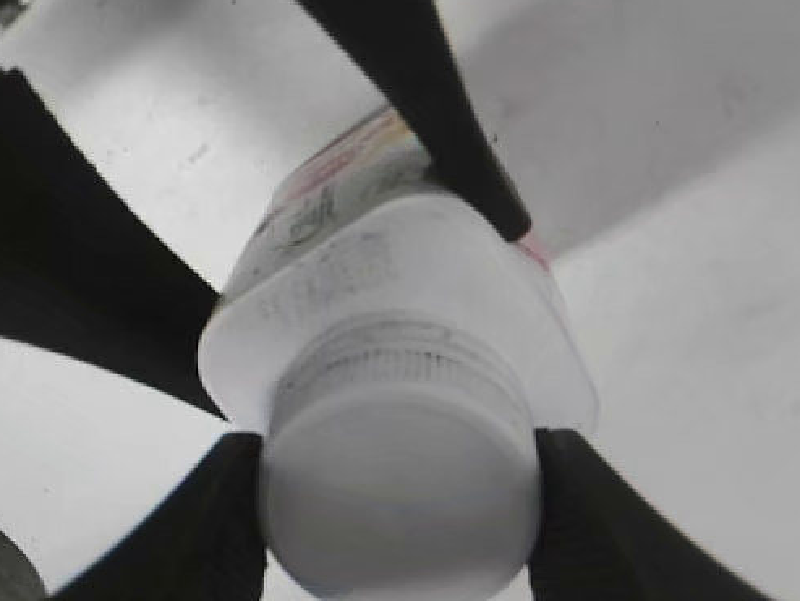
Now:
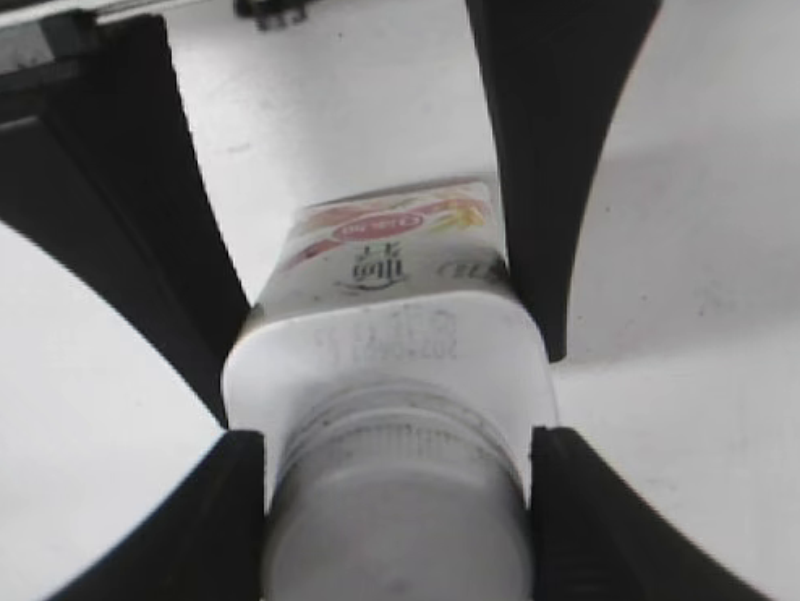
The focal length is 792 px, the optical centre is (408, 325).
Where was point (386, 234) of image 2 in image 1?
[327, 177]
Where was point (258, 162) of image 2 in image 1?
[220, 159]
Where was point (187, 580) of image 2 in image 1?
on the gripper
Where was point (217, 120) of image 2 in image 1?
[167, 136]
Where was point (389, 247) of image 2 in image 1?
[325, 190]
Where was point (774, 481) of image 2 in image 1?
out of view
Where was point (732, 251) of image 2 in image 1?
[732, 32]
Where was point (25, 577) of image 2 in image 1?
out of view
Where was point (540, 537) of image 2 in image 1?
on the gripper
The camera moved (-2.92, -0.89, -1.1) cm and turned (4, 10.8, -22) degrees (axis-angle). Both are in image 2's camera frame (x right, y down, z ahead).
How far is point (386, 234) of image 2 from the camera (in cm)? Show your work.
Same point in image 1: (327, 177)
Lens distortion: small
With the camera's turn undone = (327, 177) rotated by (-4, -10.8, 22) degrees = (230, 180)
Disparity in x = 230 - 386 = -156 px
Pixels from centre = 230 - 408 = -178 px
Depth = (focal length · move right - pixels from centre · move ahead) / disparity = (792 · (-2.92) - (-178) · (-1.1)) / (-156) = (-2312.64 - 195.8) / (-156) = -2508.44 / (-156) = 16.1 cm
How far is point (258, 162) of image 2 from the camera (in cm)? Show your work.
Same point in image 1: (220, 159)
Lens distortion: small
With the camera's turn undone = (220, 159) rotated by (-4, -10.8, 22) degrees = (132, 118)
Disparity in x = 132 - 258 = -126 px
Pixels from centre = 132 - 408 = -276 px
Depth = (focal length · move right - pixels from centre · move ahead) / disparity = (792 · (-2.92) - (-276) · (-1.1)) / (-126) = (-2312.64 - 303.6) / (-126) = -2616.24 / (-126) = 20.8 cm
